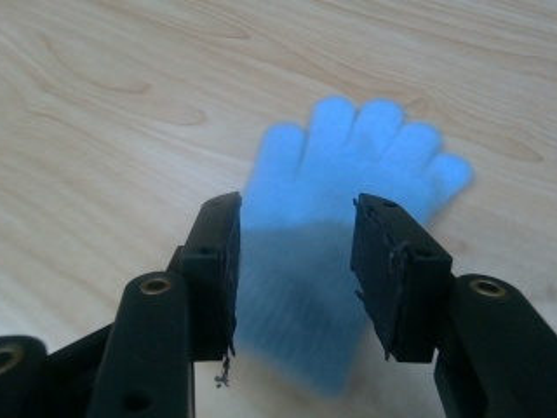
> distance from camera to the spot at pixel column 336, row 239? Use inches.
Measured from the camera, the spot at pixel column 336, row 239 is 5.1 inches away.
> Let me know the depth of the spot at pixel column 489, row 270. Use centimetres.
The range from the camera to the spot at pixel column 489, row 270 is 14.9 centimetres.
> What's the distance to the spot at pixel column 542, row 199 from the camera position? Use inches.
From the viewpoint of this photo, the spot at pixel column 542, row 199 is 6.4 inches away.
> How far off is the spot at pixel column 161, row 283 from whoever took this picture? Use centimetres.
In this image, the depth of the spot at pixel column 161, row 283 is roughly 6.8 centimetres.
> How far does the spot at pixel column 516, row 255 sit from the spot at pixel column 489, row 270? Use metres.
The Euclidean distance from the spot at pixel column 489, row 270 to the spot at pixel column 516, row 255 measures 0.013 metres.
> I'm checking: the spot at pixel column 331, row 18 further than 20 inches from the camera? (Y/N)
N.
